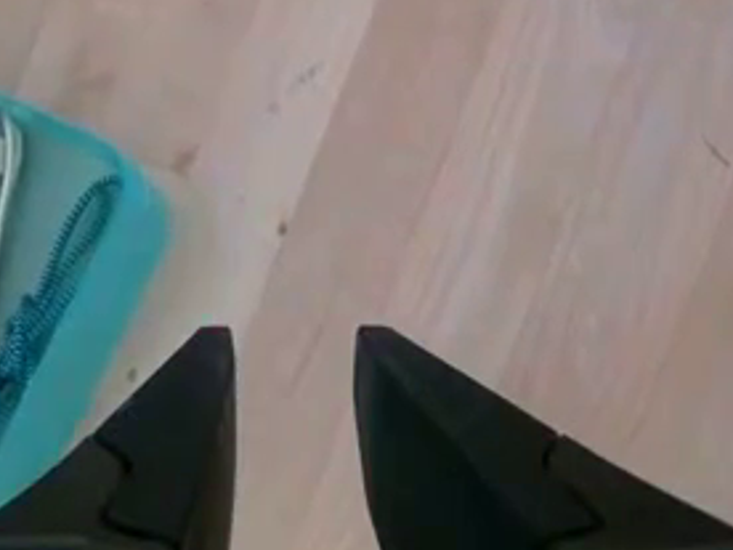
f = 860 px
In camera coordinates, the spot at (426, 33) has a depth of 34cm.
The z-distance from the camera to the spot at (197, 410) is 8cm.
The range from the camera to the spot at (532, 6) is 33cm.
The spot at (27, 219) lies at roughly 36cm from the camera.
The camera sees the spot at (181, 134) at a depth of 35cm.
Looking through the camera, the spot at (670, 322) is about 32cm away.
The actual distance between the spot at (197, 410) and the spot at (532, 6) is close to 29cm.
